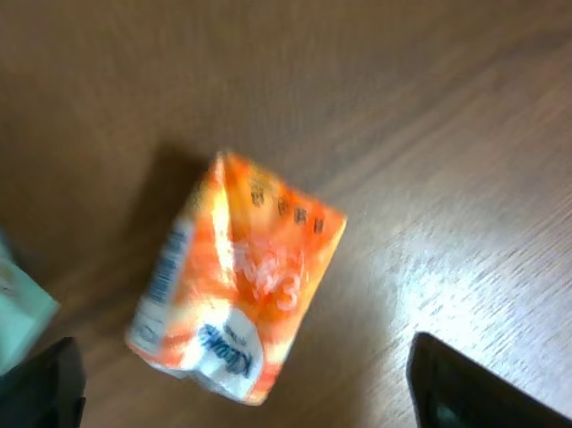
> Width of the packet @ (249, 250) please. Report lengths in cm. Round it. Just the number.
5
> Longest visible extent of the packet @ (249, 250)? Report lengths in cm. Round it. Just the number.
8
> How far off is the packet @ (249, 250) from whoever took this picture? Report lengths in cm. Round it. Just the number.
14
